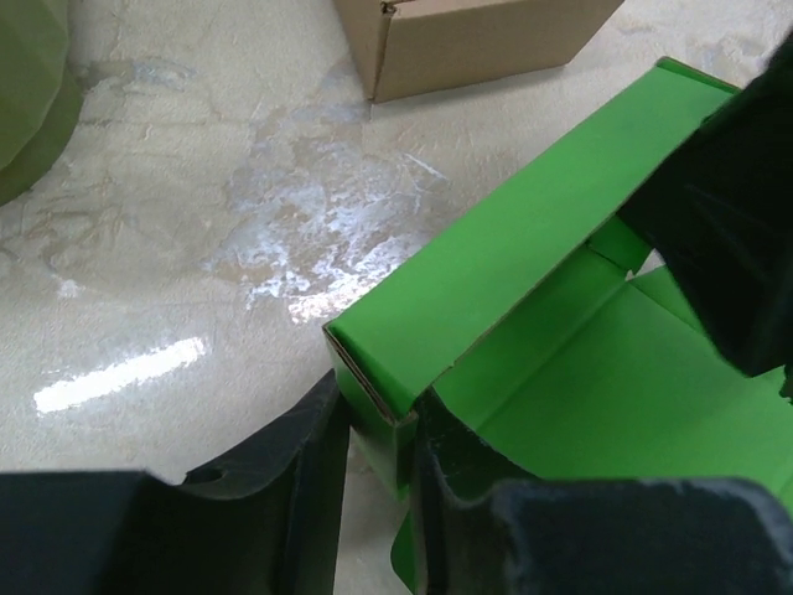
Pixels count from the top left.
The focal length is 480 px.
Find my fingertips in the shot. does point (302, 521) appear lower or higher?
Lower
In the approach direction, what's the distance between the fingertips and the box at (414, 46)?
Approx. 9.1 cm
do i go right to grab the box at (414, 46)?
Yes
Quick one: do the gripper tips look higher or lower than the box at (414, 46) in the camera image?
Lower
